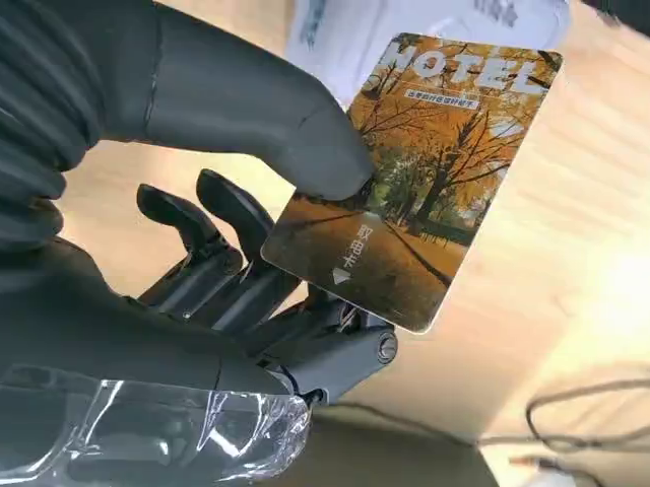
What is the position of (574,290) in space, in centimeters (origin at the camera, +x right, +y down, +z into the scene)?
(18.4, 3.5, 30.8)

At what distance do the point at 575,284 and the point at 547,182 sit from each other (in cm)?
9.4

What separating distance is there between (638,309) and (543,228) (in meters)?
0.121

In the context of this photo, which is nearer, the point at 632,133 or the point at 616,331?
the point at 632,133

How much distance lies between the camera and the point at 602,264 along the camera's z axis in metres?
0.293

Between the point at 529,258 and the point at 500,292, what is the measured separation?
0.116ft

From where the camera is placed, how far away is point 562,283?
30.5cm

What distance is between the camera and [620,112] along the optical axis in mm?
229

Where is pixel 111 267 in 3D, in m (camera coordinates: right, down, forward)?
(-0.149, 0.017, 0.321)

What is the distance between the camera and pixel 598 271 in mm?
297

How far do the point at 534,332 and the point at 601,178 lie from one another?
0.452 feet

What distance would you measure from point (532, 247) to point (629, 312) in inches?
4.41

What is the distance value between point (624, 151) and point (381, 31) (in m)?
0.161

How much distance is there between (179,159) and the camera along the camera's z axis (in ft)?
0.879

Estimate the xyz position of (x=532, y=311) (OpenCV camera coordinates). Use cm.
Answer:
(15.9, 5.3, 32.3)

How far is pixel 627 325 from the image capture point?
32.7 cm

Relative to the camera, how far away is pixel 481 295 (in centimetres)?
31.6

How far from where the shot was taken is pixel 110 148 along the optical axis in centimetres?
26.4

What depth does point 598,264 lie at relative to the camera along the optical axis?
11.54 inches
